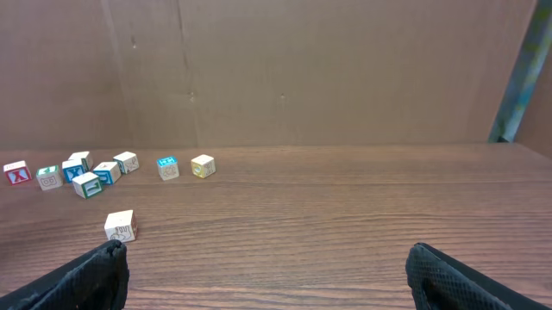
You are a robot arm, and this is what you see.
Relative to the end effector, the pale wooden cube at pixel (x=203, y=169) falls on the left.
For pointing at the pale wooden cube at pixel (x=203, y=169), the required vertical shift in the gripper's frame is down.
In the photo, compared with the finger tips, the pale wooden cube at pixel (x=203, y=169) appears higher.
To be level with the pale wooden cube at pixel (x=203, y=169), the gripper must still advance 0.375 m.
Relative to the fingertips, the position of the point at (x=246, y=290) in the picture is lower.
